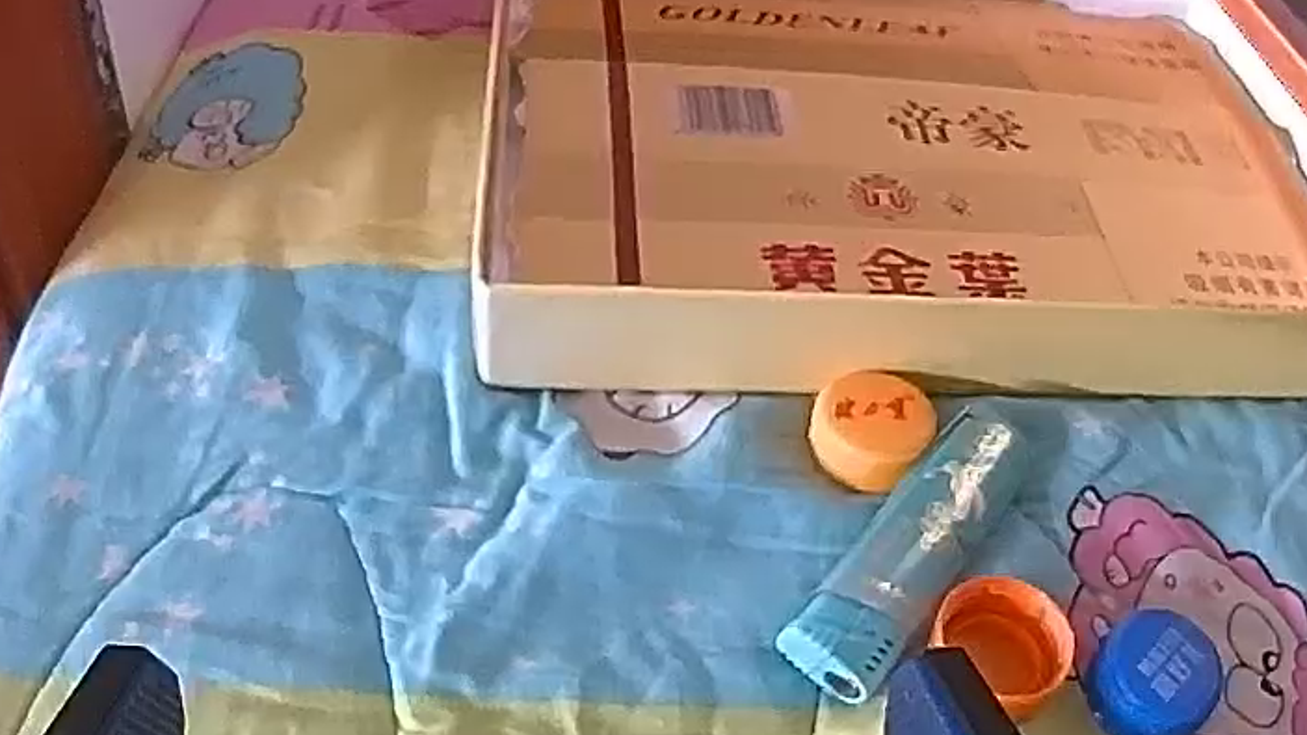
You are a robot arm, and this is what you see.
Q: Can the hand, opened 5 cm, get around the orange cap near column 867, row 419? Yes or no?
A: Yes.
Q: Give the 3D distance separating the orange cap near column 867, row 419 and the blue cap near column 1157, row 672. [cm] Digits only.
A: 8.9
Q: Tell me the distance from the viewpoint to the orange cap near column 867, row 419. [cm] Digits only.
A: 25.9
